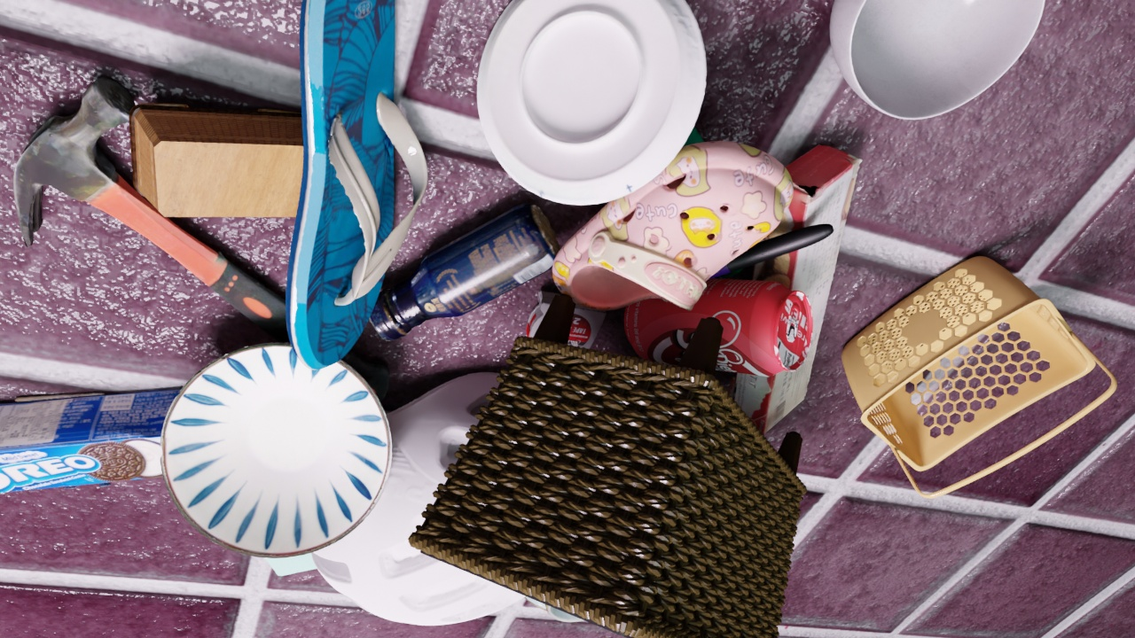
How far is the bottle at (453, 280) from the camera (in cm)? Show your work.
Edges: (369, 322), (551, 227)
Physical span ≈ 16.3 cm
Apparent span = √((551 − 369)² + (322 − 227)²) = 205 px
Focal length ≈ 810 px
Distance from the camera = focal length × physical span / apparent span = 810 × 16.3 / 205 = 64.4 cm
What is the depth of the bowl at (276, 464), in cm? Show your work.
Edges: (162, 451), (391, 451)
Physical span ≈ 19.2 cm
Apparent span = 391 − 162 = 229 px
Distance from the camera = focal length × physical span / apparent span = 810 × 19.2 / 229 = 67.9 cm
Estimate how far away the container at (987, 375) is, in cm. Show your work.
Edges: (876, 436), (1059, 311)
Physical span ≈ 20.0 cm
Apparent span = √((1059 − 876)² + (436 − 311)²) = 222 px
Distance from the camera = focal length × physical span / apparent span = 810 × 20.0 / 222 = 73.0 cm
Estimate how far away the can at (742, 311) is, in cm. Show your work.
Edges: (624, 312), (811, 334)
Physical span ≈ 15.5 cm
Apparent span = √((811 − 624)² + (334 − 312)²) = 188 px
Distance from the camera = focal length × physical span / apparent span = 810 × 15.5 / 188 = 66.8 cm
